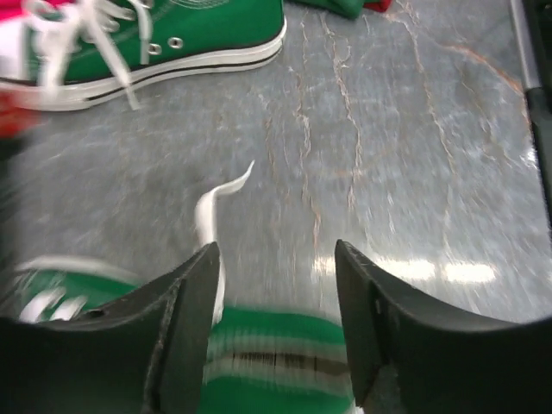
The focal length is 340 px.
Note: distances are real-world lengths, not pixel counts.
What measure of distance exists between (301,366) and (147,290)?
0.101 m

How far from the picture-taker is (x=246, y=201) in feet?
0.835

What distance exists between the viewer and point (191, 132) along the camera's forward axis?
0.277 meters

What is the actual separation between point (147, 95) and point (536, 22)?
347 mm

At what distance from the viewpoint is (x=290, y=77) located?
11.51 inches

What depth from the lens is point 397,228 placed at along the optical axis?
243 millimetres

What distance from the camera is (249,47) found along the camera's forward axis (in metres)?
0.273

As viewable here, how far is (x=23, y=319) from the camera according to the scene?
179 millimetres

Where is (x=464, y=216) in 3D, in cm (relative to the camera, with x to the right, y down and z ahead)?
(13.4, 0.6, 24.5)

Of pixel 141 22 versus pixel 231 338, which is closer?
pixel 231 338

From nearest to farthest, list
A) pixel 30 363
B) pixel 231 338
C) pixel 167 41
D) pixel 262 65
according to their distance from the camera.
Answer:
pixel 30 363 < pixel 231 338 < pixel 167 41 < pixel 262 65

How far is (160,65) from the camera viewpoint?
27.2 cm

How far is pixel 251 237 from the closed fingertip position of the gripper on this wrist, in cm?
9.8

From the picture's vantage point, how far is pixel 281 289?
0.232 metres

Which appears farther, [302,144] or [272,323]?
[302,144]

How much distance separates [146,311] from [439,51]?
1.061 ft

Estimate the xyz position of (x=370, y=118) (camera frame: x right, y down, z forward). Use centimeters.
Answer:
(7.3, -7.3, 27.5)

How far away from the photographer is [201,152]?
270 millimetres

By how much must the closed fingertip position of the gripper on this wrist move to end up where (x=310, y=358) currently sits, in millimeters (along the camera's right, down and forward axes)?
(16, 53, 12)

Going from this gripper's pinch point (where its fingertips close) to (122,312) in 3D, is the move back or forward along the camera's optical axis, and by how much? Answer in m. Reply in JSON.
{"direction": "back", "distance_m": 0.075}

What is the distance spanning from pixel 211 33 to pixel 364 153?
151mm

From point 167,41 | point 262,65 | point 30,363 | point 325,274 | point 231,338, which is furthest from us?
point 262,65

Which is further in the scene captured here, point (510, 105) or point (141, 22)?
point (510, 105)

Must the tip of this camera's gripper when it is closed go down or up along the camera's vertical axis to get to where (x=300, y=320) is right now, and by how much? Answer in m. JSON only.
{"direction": "down", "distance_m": 0.043}

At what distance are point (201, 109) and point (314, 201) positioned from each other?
0.408 ft

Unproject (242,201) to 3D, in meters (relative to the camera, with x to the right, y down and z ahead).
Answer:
(-0.029, -0.005, 0.255)

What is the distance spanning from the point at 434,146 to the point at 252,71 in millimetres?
165
